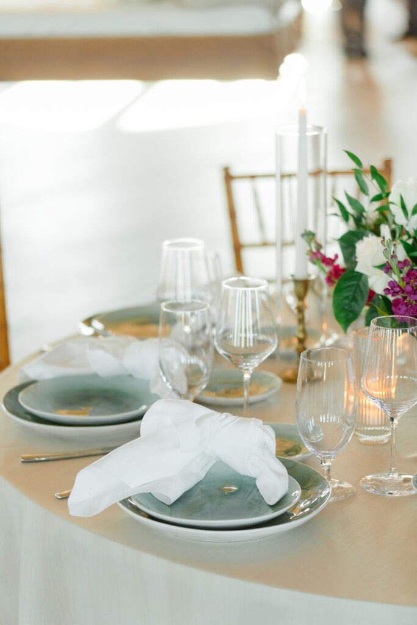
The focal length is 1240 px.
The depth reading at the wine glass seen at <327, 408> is 1.6 meters.
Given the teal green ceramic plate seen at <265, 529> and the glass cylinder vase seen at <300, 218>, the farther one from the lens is the glass cylinder vase.
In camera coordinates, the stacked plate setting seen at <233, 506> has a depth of 1.6 meters.
